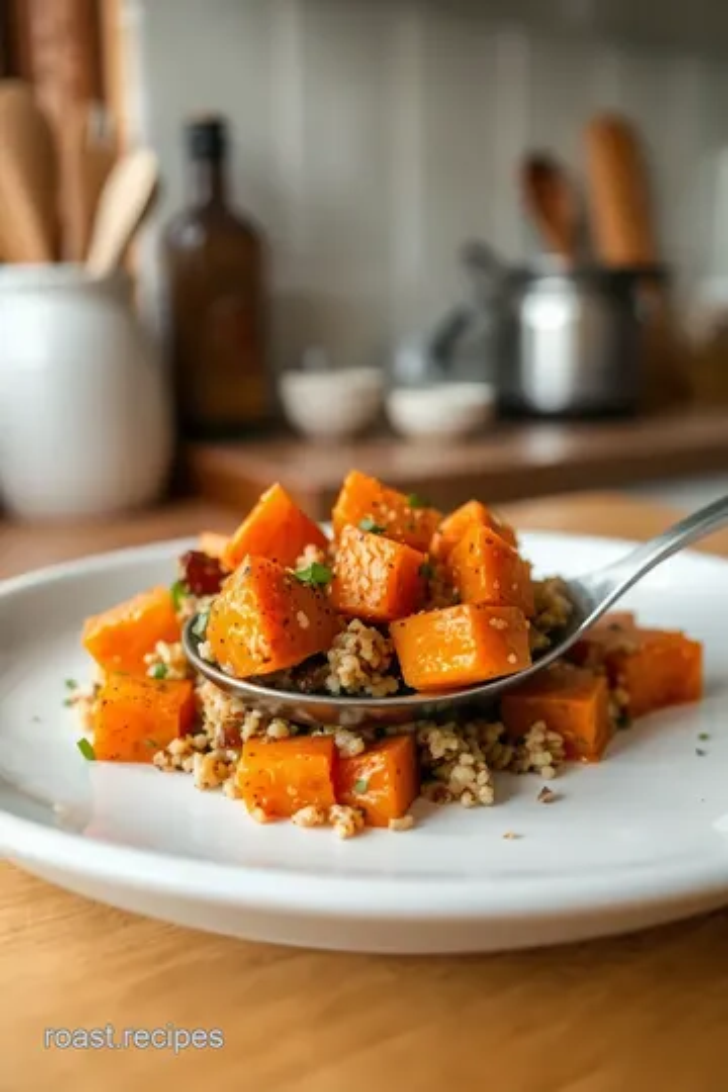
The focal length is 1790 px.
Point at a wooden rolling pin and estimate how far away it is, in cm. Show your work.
Pixel: (619, 193)
Edge pixels: (607, 114), (629, 263)
Apparent size = sqrt((629 - 607)**2 + (263 - 114)**2) = 151 px
Physical size ~ 14.5 cm
Distance from the camera = focal length * physical size / apparent size = 1790 * 14.5 / 151 = 171.9 cm
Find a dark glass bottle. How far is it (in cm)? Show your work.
Pixel: (217, 300)
Edge pixels: (209, 118), (225, 437)
Apparent size = sqrt((225 - 209)**2 + (437 - 118)**2) = 319 px
Physical size ~ 25.6 cm
Distance from the camera = focal length * physical size / apparent size = 1790 * 25.6 / 319 = 143.6 cm
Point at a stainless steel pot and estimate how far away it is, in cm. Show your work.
Pixel: (573, 340)
Edge pixels: (524, 411), (623, 269)
Apparent size = sqrt((623 - 524)**2 + (411 - 269)**2) = 173 px
Physical size ~ 15.0 cm
Distance from the camera = focal length * physical size / apparent size = 1790 * 15.0 / 173 = 155.2 cm
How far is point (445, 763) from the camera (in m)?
0.83
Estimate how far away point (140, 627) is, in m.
0.89
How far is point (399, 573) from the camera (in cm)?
84.9
